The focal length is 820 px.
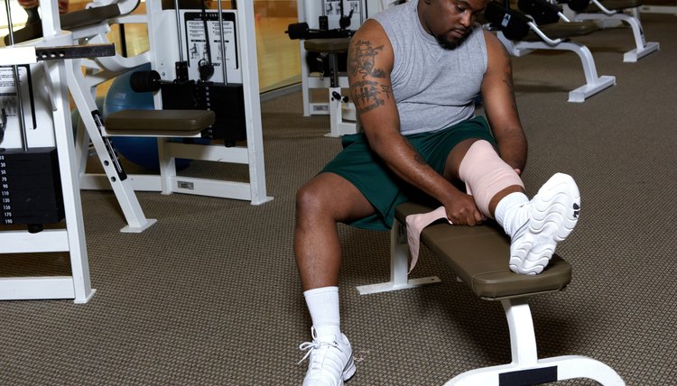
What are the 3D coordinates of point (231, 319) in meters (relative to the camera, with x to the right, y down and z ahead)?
(-0.28, 0.33, 2.13)

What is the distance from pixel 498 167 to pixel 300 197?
0.43 meters

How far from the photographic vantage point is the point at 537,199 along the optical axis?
143cm

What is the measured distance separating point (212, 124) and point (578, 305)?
145 centimetres

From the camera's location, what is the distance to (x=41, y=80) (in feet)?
7.13

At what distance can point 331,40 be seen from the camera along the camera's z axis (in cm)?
388

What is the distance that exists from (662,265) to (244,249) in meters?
1.26

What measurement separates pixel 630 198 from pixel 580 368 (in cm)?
153

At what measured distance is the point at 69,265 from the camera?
259 centimetres

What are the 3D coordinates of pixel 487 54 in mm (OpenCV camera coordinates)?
(356, -331, 1958)

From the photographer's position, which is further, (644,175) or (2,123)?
(644,175)

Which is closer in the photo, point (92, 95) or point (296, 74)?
point (92, 95)

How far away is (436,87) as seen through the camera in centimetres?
196

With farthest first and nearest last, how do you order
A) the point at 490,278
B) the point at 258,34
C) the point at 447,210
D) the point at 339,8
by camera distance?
the point at 258,34 → the point at 339,8 → the point at 447,210 → the point at 490,278

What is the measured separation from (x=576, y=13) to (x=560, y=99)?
1.52 m

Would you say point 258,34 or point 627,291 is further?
point 258,34

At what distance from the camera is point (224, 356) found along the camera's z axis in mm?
1924

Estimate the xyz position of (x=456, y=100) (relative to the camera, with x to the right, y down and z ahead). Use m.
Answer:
(0.29, -0.22, 1.99)

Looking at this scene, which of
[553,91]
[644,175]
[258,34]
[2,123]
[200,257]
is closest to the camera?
[2,123]

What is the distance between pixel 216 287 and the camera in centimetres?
235

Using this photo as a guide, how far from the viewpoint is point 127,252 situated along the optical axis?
2.67 m

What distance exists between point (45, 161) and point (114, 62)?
872 mm

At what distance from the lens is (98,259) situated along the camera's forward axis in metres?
2.61
